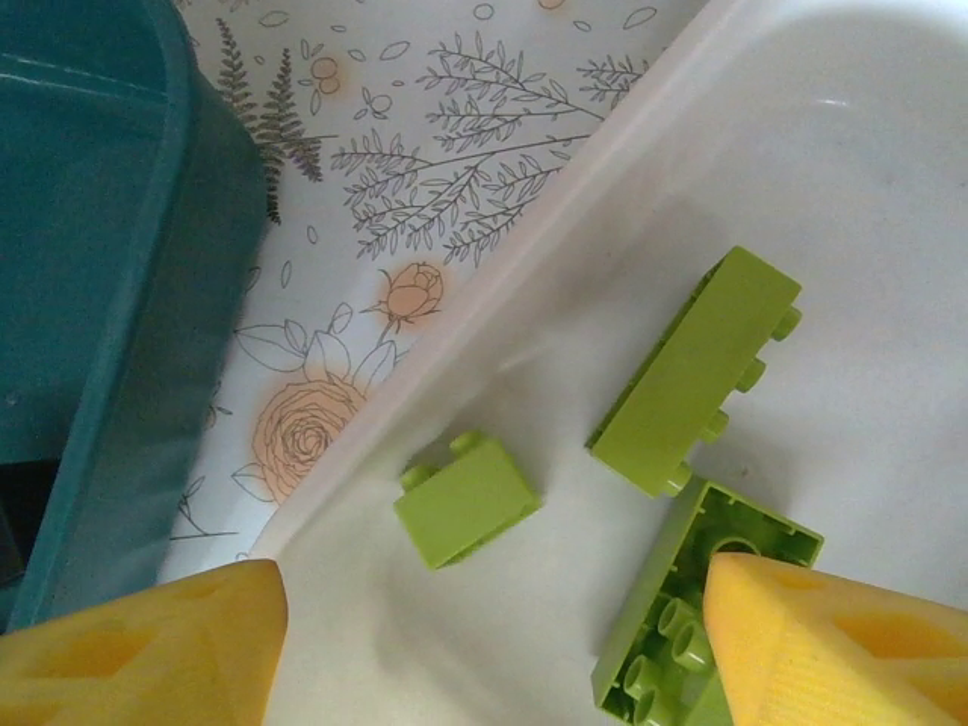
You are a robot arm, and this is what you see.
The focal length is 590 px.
Straight-line distance, gripper fingertips to the white bin near (847, 136)? Reply in plain English. Straight-line range from the fingertips to the white bin near (847, 136): 16.7 cm.
